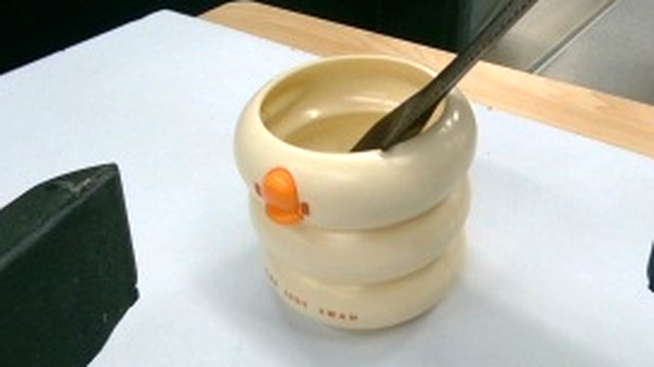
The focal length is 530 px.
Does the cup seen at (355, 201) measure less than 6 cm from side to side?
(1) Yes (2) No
(2)
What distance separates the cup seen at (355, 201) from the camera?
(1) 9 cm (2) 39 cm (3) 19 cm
(3)
